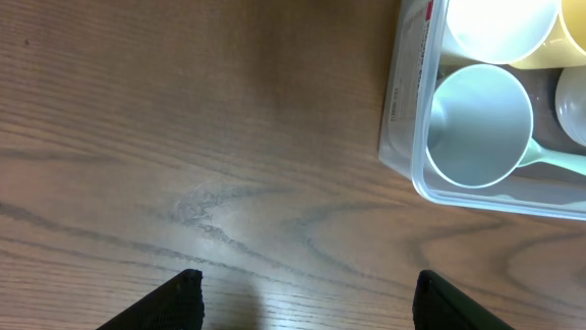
Say whether point (548, 196) is located less than 0.21 m from the camera that shot this.
Answer: No
I want to know how far point (484, 281) is from the camera. Roughly is fine.
Answer: I'd estimate 0.32 m.
How far is point (432, 299) from where the picture was taken? Roughly is fine.
Answer: 0.08 m.
Estimate the true distance between point (542, 314) and point (232, 228). Roughly is fine.
Answer: 0.33 m
How far is point (542, 314) from me, looking through this camera? Roughly is fine.
Answer: Close to 0.33 m.
Range to point (219, 262)? Roughly is fine.
Answer: Roughly 0.29 m.
Can you measure point (219, 262) to point (558, 234)? Roughly is fine.
Answer: They're about 0.33 m apart.
Next, the distance between point (484, 281) and point (548, 196). Roughly is fine.
Answer: That's roughly 0.10 m.
